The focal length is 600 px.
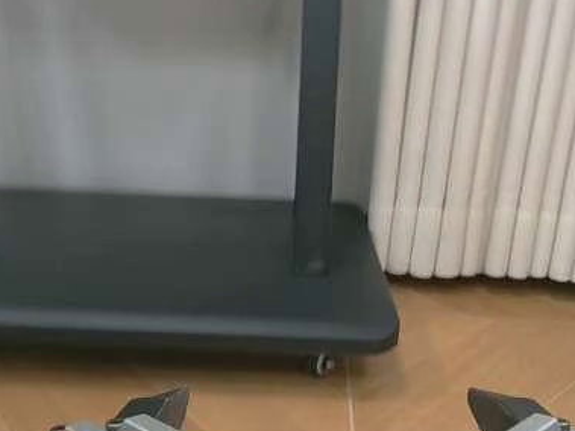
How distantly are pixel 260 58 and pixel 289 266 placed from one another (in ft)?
1.251

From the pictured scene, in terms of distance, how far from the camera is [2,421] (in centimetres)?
54.1

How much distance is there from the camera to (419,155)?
79.4 cm

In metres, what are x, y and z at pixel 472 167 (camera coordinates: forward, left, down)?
(0.792, -0.246, -0.063)

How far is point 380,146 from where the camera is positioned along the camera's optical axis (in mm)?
810

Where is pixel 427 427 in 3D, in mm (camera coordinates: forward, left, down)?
(549, -133, 202)

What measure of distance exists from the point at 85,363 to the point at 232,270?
7.42 inches

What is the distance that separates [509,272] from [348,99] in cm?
34.3

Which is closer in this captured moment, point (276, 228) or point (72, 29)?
point (276, 228)

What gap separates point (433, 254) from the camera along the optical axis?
82.1 centimetres

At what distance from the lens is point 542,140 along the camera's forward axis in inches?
30.46

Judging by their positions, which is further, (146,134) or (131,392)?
(146,134)

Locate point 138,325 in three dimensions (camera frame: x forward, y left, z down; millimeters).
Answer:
(561, 141, 105)

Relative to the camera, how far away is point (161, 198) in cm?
93.6

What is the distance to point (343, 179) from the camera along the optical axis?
36.37 inches

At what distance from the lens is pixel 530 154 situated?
0.780 meters

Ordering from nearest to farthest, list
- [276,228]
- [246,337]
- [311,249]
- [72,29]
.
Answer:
[246,337] < [311,249] < [276,228] < [72,29]

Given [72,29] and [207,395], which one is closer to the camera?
[207,395]

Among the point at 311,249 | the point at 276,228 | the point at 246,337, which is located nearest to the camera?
the point at 246,337

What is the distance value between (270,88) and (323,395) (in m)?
0.514

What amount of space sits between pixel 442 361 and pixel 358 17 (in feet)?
1.647

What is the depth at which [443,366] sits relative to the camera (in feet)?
2.142

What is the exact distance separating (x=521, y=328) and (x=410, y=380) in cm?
21.0
